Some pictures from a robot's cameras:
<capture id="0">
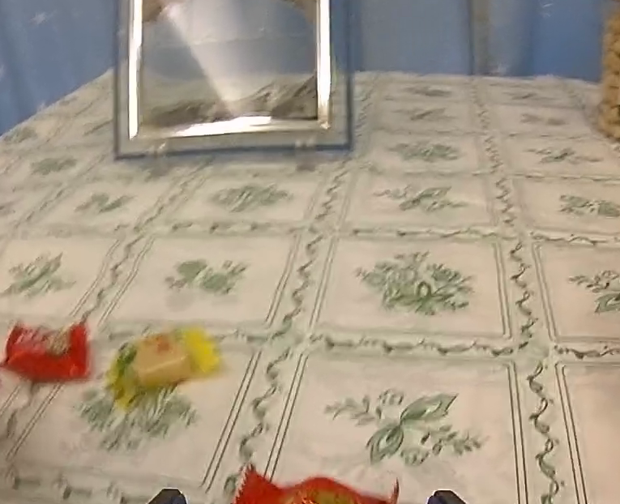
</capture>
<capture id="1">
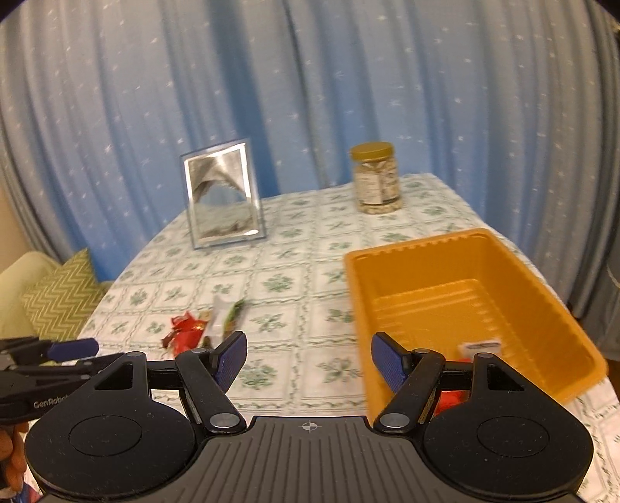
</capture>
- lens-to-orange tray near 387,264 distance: 36.9 centimetres
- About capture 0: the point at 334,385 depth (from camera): 22.0 centimetres
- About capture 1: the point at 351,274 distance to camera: 33.7 centimetres
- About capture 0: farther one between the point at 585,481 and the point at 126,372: the point at 126,372
